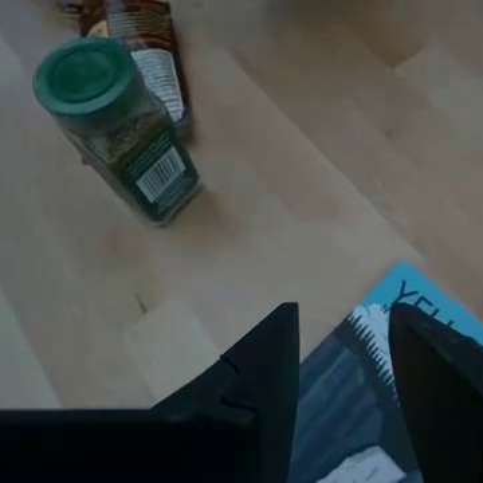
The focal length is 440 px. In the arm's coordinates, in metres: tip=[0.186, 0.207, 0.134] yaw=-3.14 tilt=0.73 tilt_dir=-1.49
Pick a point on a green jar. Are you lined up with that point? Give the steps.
Green jar: at (113, 116)
Spot straight below the gripper: (338, 368)
Error right in the image ≈ -0.100 m
Error up in the image ≈ 0.101 m
Image right, in the arm's axes = (cos(yaw), sin(yaw)) = (cos(-3.14), sin(-3.14)) = (-1.000, -0.002)
Image up, in the arm's axes = (-sin(yaw), cos(yaw)) = (0.002, -1.000)
Move = error right × image right + error up × image up = -0.100 × (-1.000, -0.002) + 0.101 × (0.002, -1.000) = (0.100, -0.101) m
New position = tip + move = (0.186, 0.207) + (0.100, -0.101) = (0.286, 0.106) m
Length of the move = √(0.100² + (-0.101)²) = 0.142 m
Lined up (within 0.02 m)? 0.142 ≥ 0.02, so no
